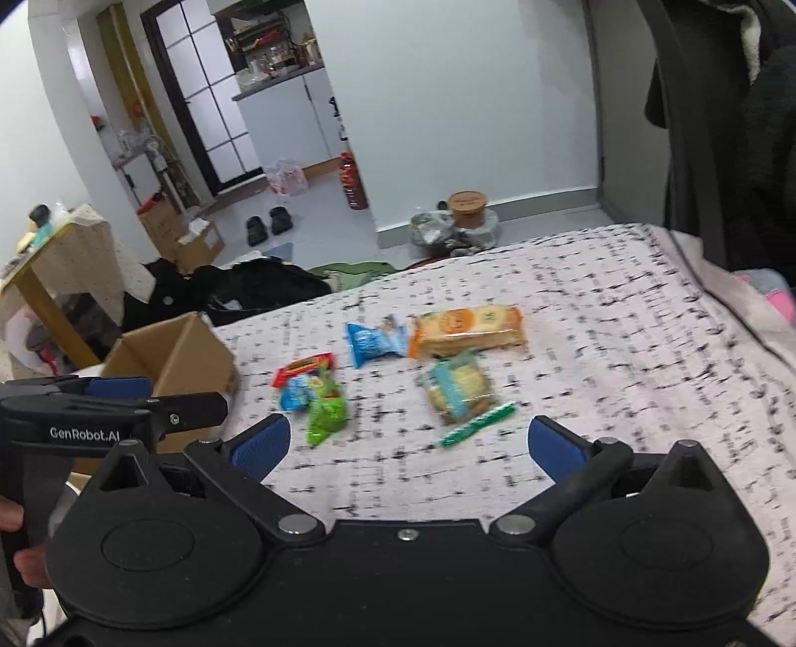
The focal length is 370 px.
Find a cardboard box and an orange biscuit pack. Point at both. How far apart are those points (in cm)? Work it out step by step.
Cardboard box: pixel (200, 250), depth ~ 173.2 cm
Orange biscuit pack: pixel (446, 333), depth ~ 32.7 cm
Difference in the image plane ~ 121.6 cm
Depth difference = 173.2 - 32.7 = 140.5 cm
Total distance = sqrt(difference in the image plane**2 + depth difference**2) = sqrt(121.6**2 + 140.5**2) = 185.8 cm
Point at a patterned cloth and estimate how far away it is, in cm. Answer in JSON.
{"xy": [637, 358], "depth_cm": 27.4}
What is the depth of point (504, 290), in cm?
37.1
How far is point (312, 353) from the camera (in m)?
0.408
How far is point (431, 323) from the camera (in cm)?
34.2
